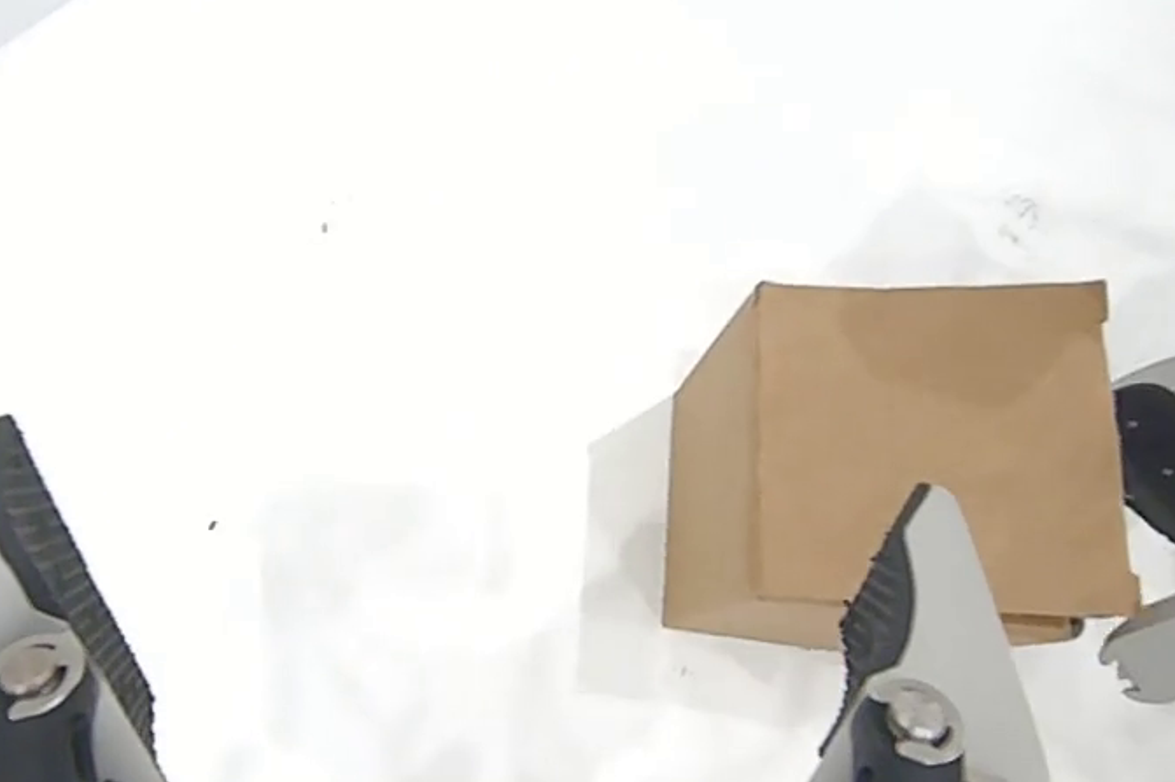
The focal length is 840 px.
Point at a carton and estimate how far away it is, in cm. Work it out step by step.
Position in the image: (886, 462)
Opposite edges: (666, 466), (1119, 466)
Span in the image = 1119 − 666 = 453 px
Real span ≈ 11.7 cm
Depth = focal length × real span ÷ span in the image = 840 × 11.7 ÷ 453 = 21.7 cm
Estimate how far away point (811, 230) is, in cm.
31.0
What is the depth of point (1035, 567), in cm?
19.2
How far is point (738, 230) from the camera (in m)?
0.307
